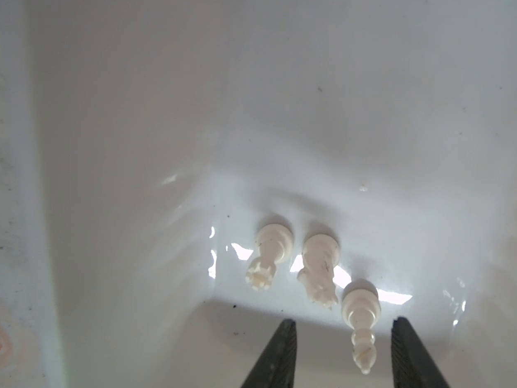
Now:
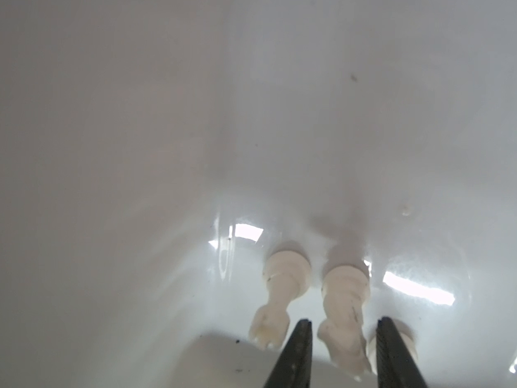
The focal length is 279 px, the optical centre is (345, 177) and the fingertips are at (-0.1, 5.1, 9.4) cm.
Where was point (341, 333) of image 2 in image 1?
[316, 277]
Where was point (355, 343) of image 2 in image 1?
[326, 284]
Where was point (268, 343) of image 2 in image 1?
[259, 283]
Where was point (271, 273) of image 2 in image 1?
[261, 239]
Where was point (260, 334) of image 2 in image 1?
[254, 278]
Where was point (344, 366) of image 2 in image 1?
[318, 297]
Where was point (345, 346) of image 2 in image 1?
[318, 284]
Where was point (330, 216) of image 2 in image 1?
[306, 194]
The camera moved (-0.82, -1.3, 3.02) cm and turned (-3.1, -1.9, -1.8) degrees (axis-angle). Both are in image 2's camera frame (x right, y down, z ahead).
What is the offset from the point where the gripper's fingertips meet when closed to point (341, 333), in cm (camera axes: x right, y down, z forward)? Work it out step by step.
In image 1: (316, 277)
Lens distortion: small
Corrected for the turn = (316, 277) rotated by (3.1, 1.9, 1.8) degrees = (323, 259)
Disparity in y = 259 - 333 = -74 px
Pixels from centre = 259 - 177 = 82 px
Depth = (focal length · move down - pixels from centre · move ahead) / disparity = (279 · (-1.3) - 82 · 3.02) / (-74) = (-362.7 - 247.64) / (-74) = -610.34 / (-74) = 8.2 cm
Right of the camera ≈ -0.1 cm
Down from the camera ≈ 4.3 cm
Offset = (right, down, depth) - fingertips = (-0.1, 4.3, 8.2) - (-0.1, 5.1, 9.4) = (0.0, -0.8, -1.2) cm
Would the fingertips close on that exact spot? maybe
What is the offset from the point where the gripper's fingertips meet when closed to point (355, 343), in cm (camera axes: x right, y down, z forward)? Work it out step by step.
In image 1: (326, 284)
Lens distortion: small
Corrected for the turn = (326, 284) rotated by (3.1, 1.9, 1.8) degrees = (333, 266)
Disparity in y = 266 - 343 = -77 px
Pixels from centre = 266 - 177 = 89 px
Depth = (focal length · move down - pixels from centre · move ahead) / disparity = (279 · (-1.3) - 89 · 3.02) / (-77) = (-362.7 - 268.78) / (-77) = -631.48 / (-77) = 8.2 cm
Right of the camera ≈ 0.3 cm
Down from the camera ≈ 4.6 cm
Offset = (right, down, depth) - fingertips = (0.3, 4.6, 8.2) - (-0.1, 5.1, 9.4) = (0.4, -0.5, -1.2) cm
Would the fingertips close on that exact spot? yes
